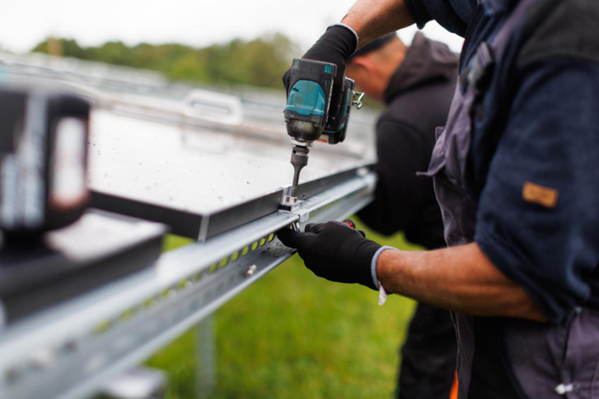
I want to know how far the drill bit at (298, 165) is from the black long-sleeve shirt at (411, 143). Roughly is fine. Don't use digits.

sixty-six centimetres

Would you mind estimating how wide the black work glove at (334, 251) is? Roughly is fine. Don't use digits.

nine centimetres

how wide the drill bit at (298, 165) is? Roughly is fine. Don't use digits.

three centimetres

